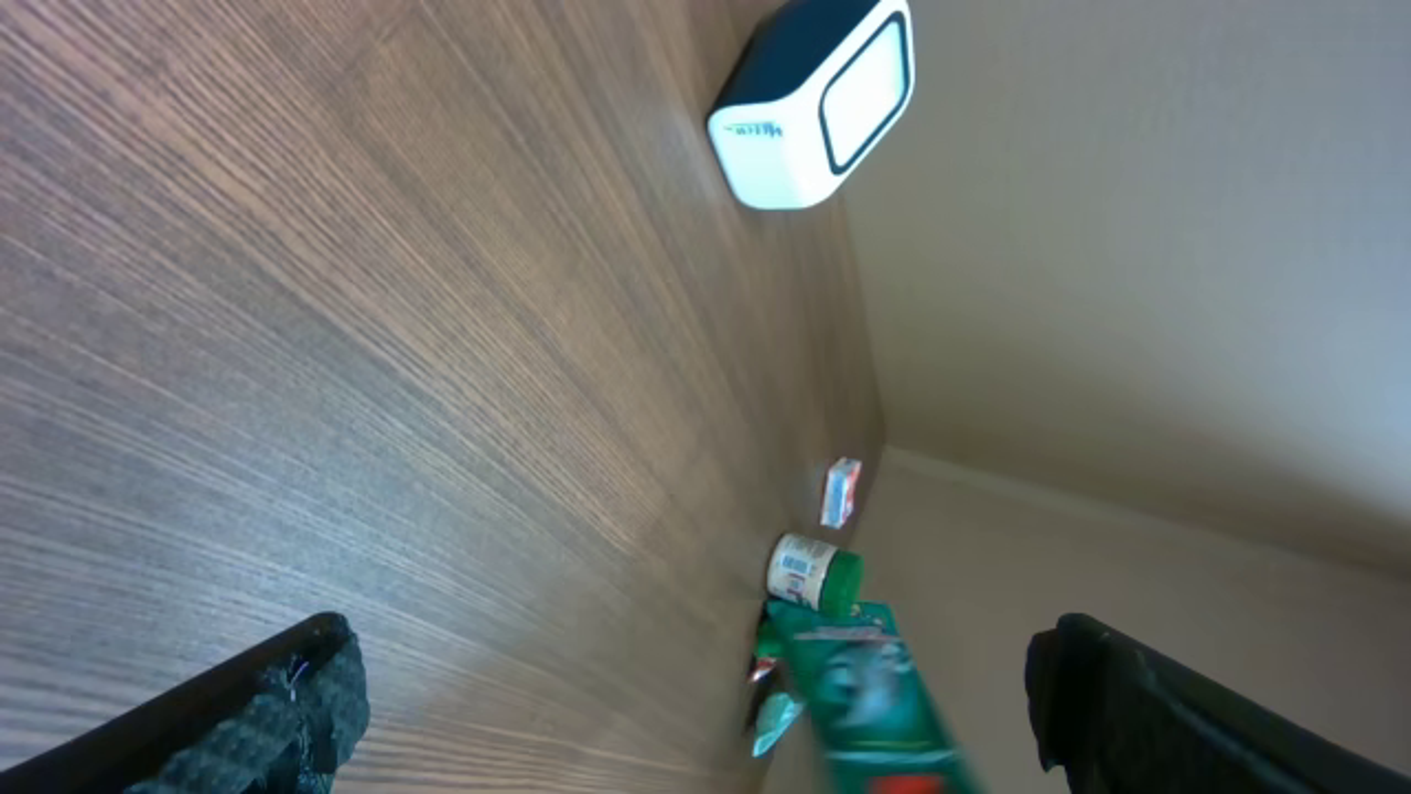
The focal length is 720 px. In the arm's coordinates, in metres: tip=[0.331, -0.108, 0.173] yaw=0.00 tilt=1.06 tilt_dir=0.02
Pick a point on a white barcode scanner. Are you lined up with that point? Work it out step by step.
White barcode scanner: at (816, 95)
Going straight down, the gripper lands at: (47, 371)
Gap right in the image: about 0.347 m
Gap up in the image: about 0.056 m
Image right, in the arm's axes = (cos(yaw), sin(yaw)) = (cos(0.00), sin(0.00)) = (1.000, 0.000)
Image up, in the arm's axes = (-sin(yaw), cos(yaw)) = (0.000, 1.000)
Move = gap right * image right + gap up * image up = 0.347 * (1.000, 0.000) + 0.056 * (0.000, 1.000) = (0.347, 0.056) m
Goal = tip + move = (0.331, -0.108) + (0.347, 0.056) = (0.678, -0.052) m
Distance to move = sqrt(0.347^2 + 0.056^2) = 0.351 m
Lined up (within 0.02 m)? 0.351 >= 0.02, so no
